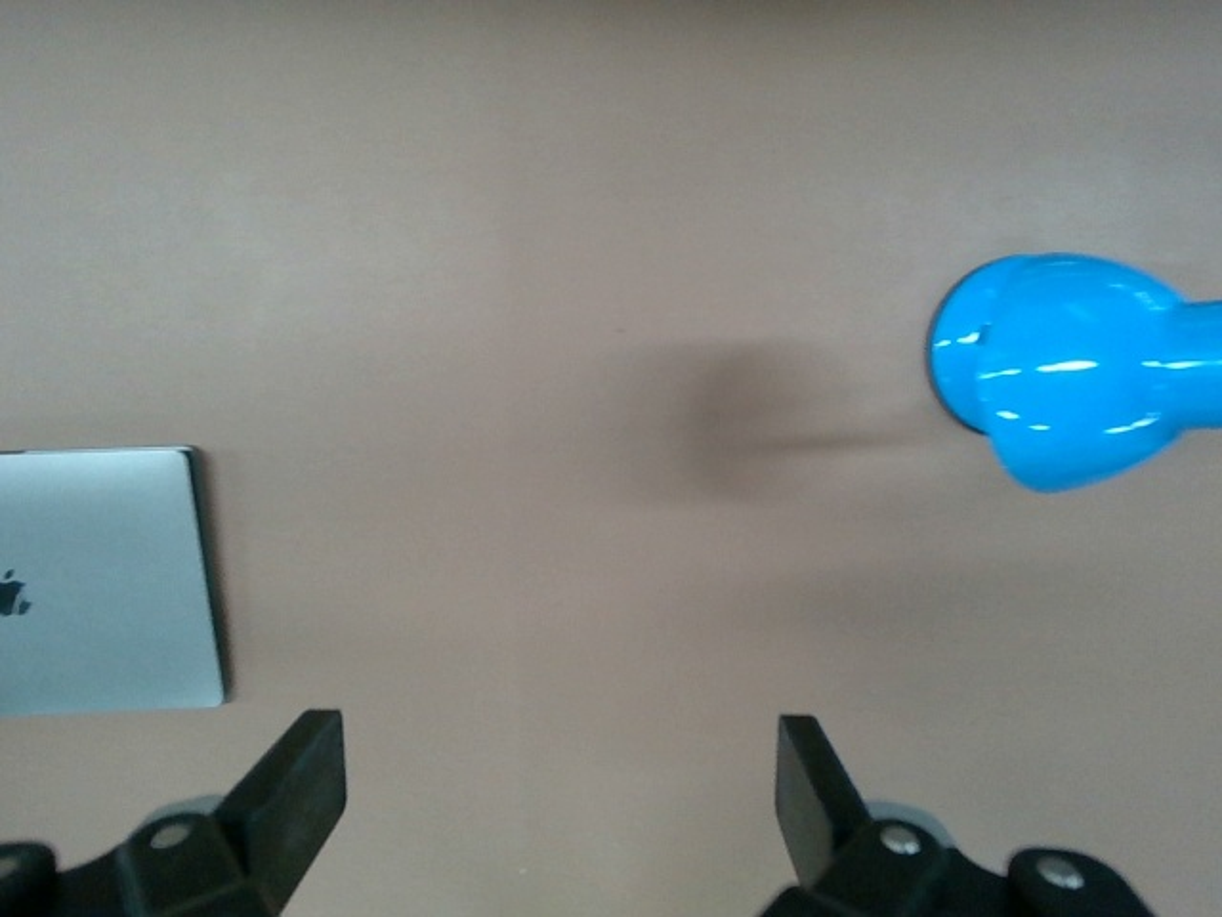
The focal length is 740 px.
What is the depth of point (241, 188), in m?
0.54
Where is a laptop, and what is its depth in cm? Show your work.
Location: (107, 616)
Edge pixels: (103, 450), (113, 710)
Size in pixels = sqrt((113 - 103)**2 + (710 - 450)**2) = 260 px
Real size ~ 21.0 cm
Depth = focal length * real size / size in pixels = 740 * 21.0 / 260 = 59.8 cm
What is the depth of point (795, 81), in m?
0.54
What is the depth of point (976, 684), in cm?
62.3
